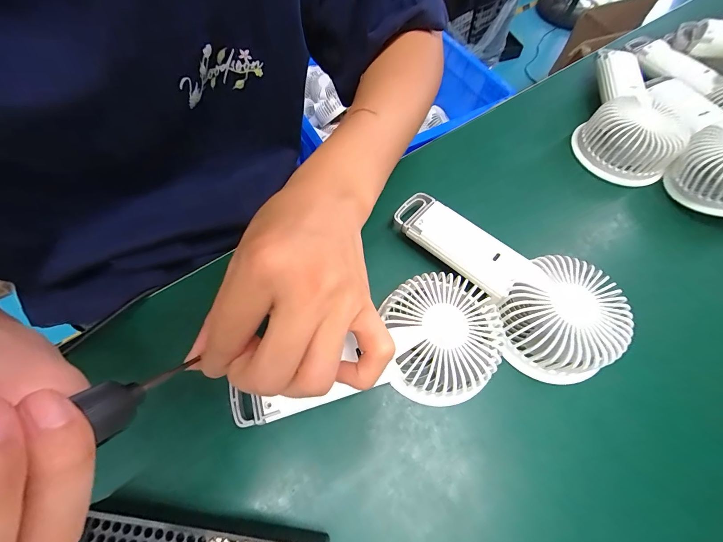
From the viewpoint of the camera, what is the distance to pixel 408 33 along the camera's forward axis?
0.863ft

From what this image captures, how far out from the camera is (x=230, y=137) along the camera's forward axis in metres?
0.290

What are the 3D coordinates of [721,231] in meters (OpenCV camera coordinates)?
(0.337, -0.037, 0.290)

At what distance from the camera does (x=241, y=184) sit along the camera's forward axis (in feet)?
1.054

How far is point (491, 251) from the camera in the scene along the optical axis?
0.230 metres

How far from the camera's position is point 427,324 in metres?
0.196

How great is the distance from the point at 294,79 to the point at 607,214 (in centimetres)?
31.2

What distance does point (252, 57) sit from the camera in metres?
0.247

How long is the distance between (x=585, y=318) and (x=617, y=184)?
0.195 meters

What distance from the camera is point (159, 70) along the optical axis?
211 millimetres

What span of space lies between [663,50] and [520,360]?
1.359 feet

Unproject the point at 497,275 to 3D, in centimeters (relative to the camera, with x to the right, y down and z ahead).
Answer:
(9.8, 0.3, 22.2)

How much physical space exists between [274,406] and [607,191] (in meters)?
0.363

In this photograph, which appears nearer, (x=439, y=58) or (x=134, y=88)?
(x=134, y=88)

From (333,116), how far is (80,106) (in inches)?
21.09

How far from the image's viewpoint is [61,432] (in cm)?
8.9

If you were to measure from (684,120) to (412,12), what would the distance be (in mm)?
278

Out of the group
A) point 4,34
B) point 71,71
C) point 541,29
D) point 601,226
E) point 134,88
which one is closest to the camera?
point 4,34

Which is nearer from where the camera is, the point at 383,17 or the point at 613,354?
the point at 613,354

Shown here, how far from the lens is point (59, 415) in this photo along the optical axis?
0.091 meters

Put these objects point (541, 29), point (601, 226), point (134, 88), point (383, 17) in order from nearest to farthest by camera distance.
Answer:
point (134, 88), point (383, 17), point (601, 226), point (541, 29)

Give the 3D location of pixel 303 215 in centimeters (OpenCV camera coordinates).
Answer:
(-3.0, -2.9, 16.2)

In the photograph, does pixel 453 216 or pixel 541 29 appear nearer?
pixel 453 216
